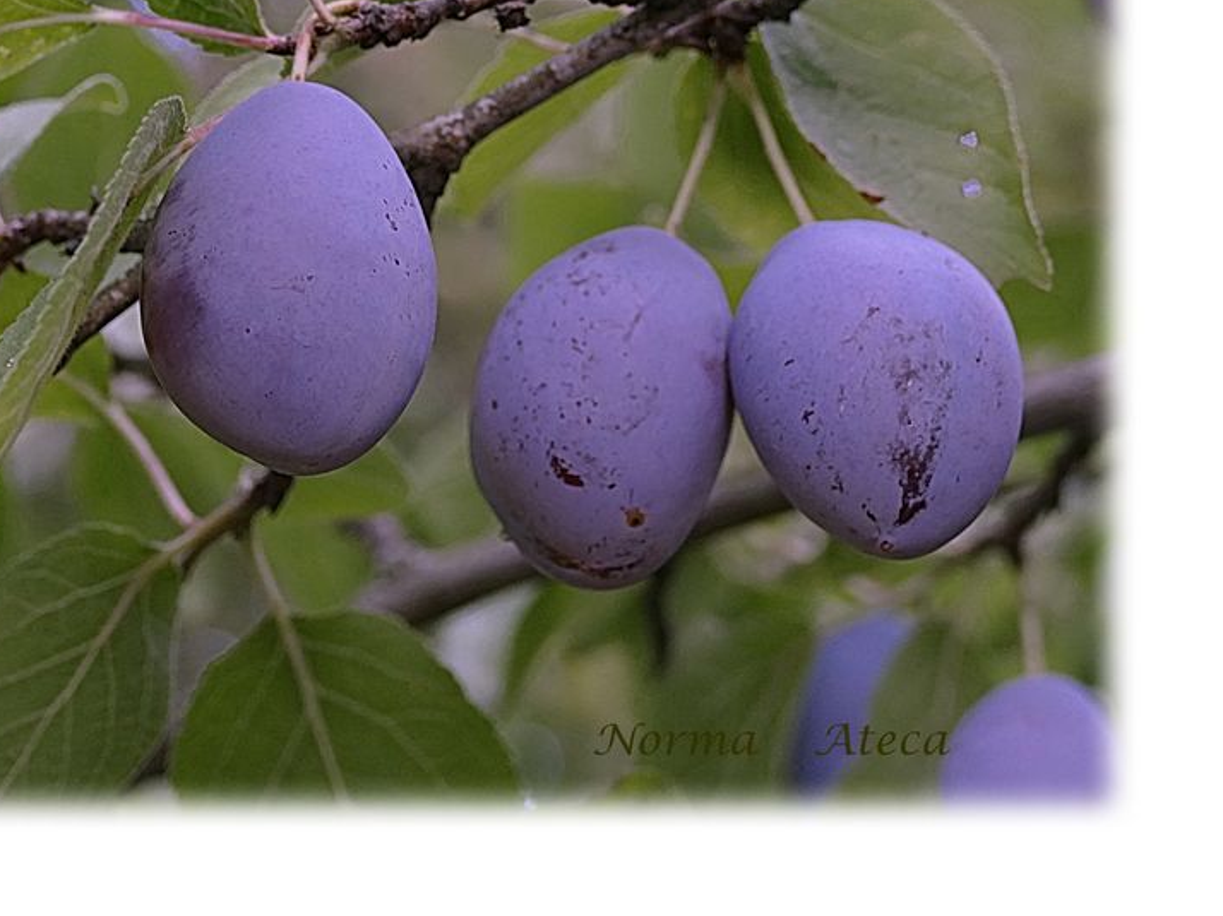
Checking: how far is the large purple plum at 292,281 from my camera right now? (Unit: inches) Digits only.
11.2
please estimate depth for the tree branch at 432,160
(Unit: inches) Digits only.
12.7
Distance from camera to point 244,196: does it exceed 6 inches? Reply YES or NO.
YES.
Is point 382,690 at less than 20 inches from the camera? Reply YES or NO.
YES.
Calculate the distance from the large purple plum at 292,281 to the plum with brown spot at 603,406. (Unit: inches) Digits only.
1.9
